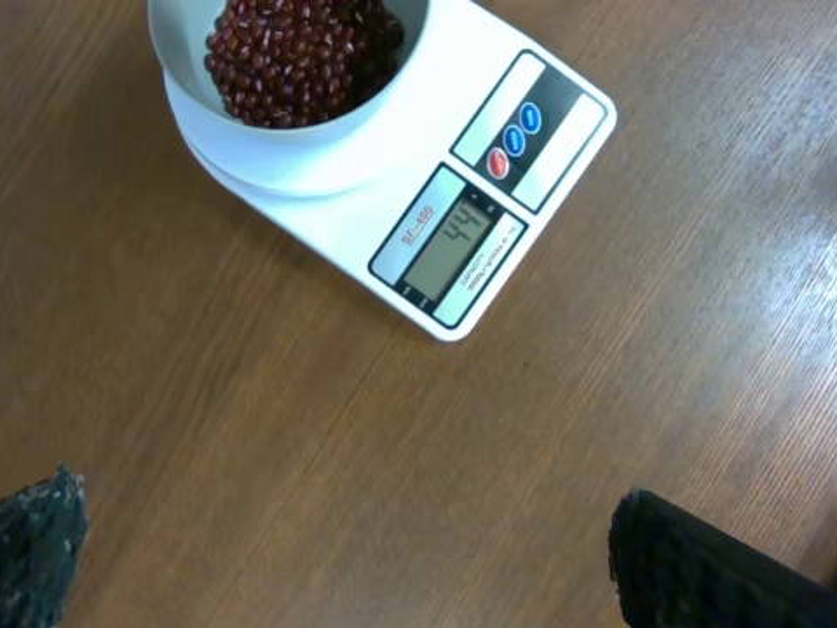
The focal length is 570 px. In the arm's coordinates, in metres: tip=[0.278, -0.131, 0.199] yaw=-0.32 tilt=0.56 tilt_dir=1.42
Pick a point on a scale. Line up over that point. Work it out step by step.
Scale: at (419, 197)
Going straight down, the gripper lands at: (395, 417)
Error right in the image ~ 0.013 m
Error up in the image ~ 0.112 m
Image right, in the arm's axes = (cos(yaw), sin(yaw)) = (cos(-0.32), sin(-0.32)) = (0.949, -0.315)
Image up, in the arm's axes = (-sin(yaw), cos(yaw)) = (0.315, 0.949)
Move = error right * image right + error up * image up = 0.013 * (0.949, -0.315) + 0.112 * (0.315, 0.949) = (0.048, 0.102) m
Goal = tip + move = (0.278, -0.131) + (0.048, 0.102) = (0.326, -0.029) m
Distance to move = sqrt(0.048**2 + 0.102**2) = 0.113 m
Lined up before moving (within 0.02 m)? 0.113 >= 0.02, so no
